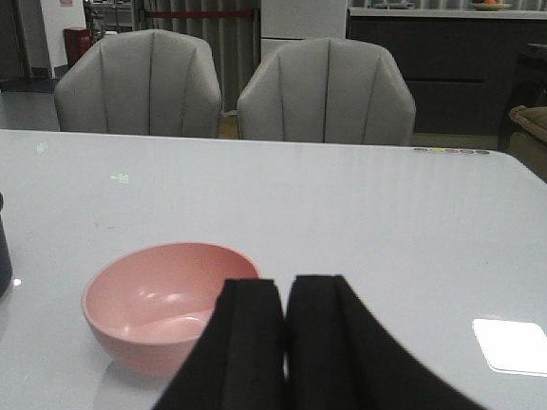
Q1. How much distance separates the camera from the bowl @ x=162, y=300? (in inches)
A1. 16.0 inches

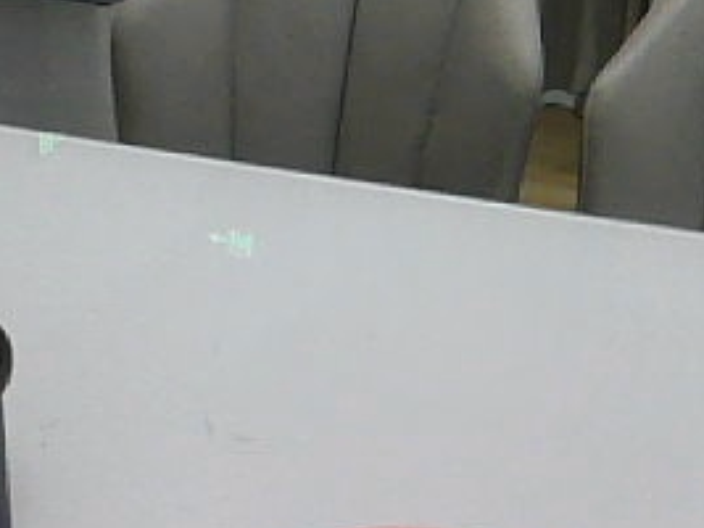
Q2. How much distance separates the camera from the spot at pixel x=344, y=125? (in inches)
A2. 53.2 inches

